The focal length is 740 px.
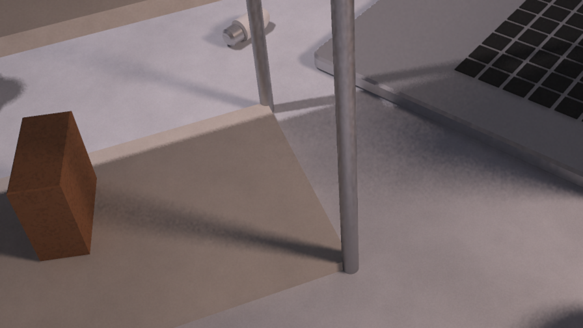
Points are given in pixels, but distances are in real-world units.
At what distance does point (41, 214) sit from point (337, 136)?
175 mm

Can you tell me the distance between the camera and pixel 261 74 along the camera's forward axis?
50.4 cm

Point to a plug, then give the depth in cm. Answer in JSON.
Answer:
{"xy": [241, 28], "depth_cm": 58.3}

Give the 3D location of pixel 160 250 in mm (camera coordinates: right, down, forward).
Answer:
(-78, 51, 438)

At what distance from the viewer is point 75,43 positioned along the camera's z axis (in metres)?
0.610

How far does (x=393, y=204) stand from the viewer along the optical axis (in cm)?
46.0

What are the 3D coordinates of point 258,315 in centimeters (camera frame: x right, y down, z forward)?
(-1.8, 8.4, 41.0)

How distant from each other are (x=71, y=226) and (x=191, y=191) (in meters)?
0.081

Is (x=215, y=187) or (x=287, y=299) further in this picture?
(x=215, y=187)

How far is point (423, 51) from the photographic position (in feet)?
1.797

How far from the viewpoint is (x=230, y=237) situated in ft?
1.447

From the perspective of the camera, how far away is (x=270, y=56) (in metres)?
0.577

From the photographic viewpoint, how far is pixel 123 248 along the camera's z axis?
17.35 inches

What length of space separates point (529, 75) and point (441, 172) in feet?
0.345

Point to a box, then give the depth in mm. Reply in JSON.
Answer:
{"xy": [53, 186], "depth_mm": 398}

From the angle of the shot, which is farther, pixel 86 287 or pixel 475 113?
pixel 475 113

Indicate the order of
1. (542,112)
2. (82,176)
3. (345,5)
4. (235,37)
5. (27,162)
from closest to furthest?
1. (345,5)
2. (27,162)
3. (82,176)
4. (542,112)
5. (235,37)

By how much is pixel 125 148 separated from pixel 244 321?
0.162m

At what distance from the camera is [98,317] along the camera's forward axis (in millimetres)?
407
